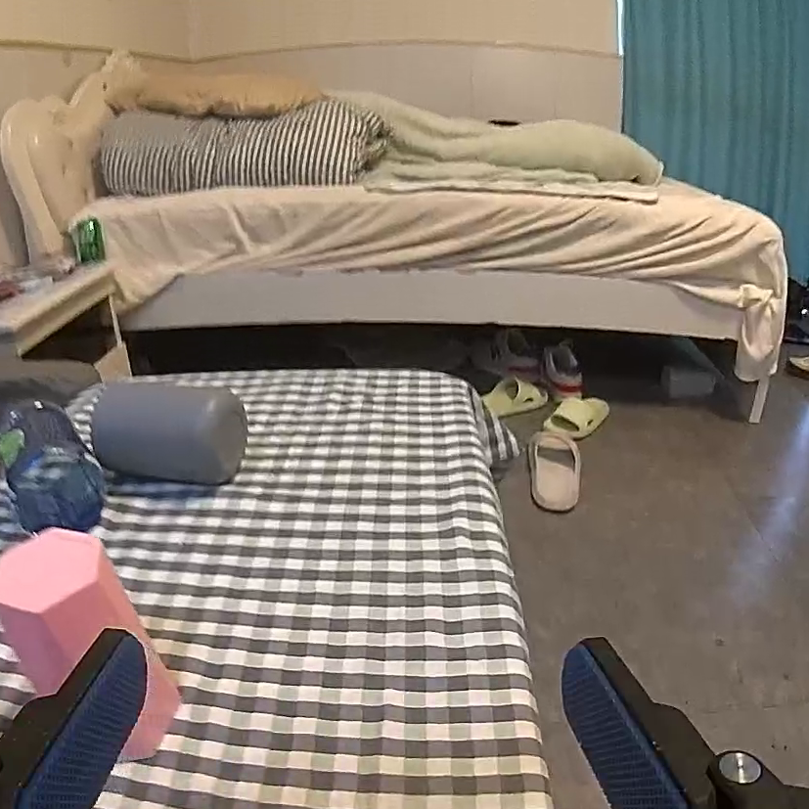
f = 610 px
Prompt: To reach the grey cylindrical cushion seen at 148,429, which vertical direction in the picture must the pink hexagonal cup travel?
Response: up

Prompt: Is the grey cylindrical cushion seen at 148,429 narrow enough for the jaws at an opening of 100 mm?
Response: yes

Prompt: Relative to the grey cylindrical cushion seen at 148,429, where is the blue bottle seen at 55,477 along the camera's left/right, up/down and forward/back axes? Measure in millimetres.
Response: 47 mm left, 33 mm down, 51 mm back

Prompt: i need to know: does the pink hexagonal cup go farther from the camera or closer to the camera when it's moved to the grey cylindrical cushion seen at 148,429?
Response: farther

